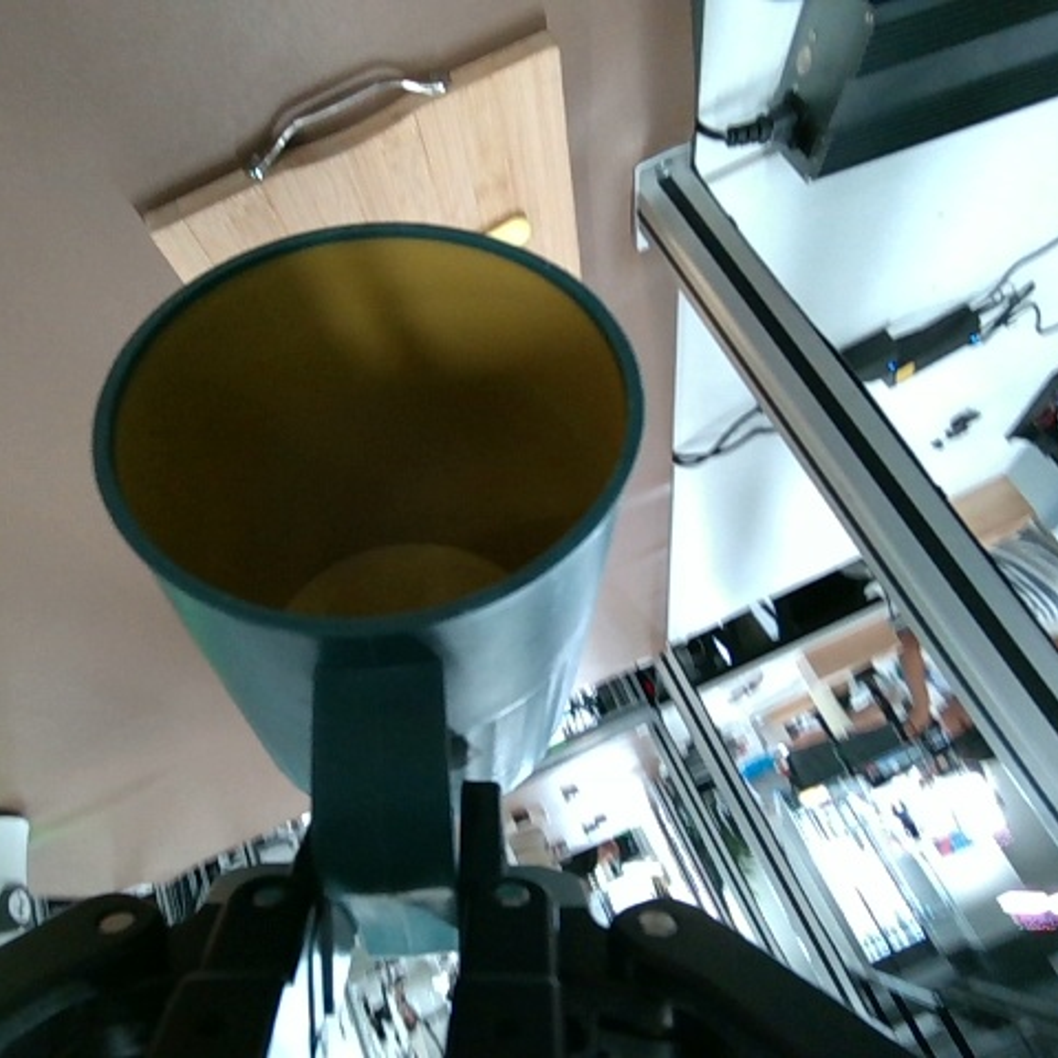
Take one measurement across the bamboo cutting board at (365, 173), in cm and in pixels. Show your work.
Real size ≈ 21.8 cm
Edge pixels: (195, 190), (567, 153)
Apparent size = √((567 - 195)² + (190 - 153)²) = 374 px
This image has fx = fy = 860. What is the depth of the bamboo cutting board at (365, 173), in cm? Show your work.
Distance = focal length × real size / apparent size = 860 × 21.8 / 374 = 50.1 cm
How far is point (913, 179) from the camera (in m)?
0.70
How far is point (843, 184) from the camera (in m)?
0.67
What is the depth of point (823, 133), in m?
0.54
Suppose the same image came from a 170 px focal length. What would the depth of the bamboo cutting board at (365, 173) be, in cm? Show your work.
Distance = focal length × real size / apparent size = 170 × 21.8 / 374 = 9.9 cm
